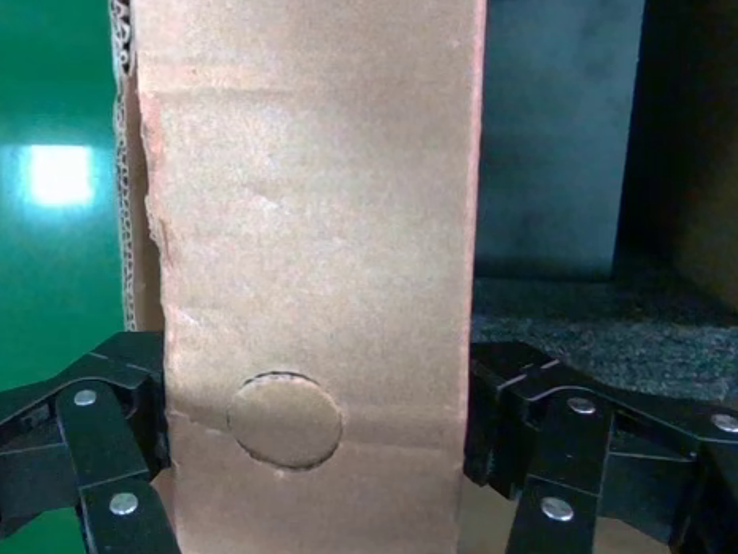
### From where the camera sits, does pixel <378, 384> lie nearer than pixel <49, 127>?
yes

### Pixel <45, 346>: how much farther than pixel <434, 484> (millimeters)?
around 1316 mm

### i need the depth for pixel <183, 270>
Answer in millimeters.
around 117 mm

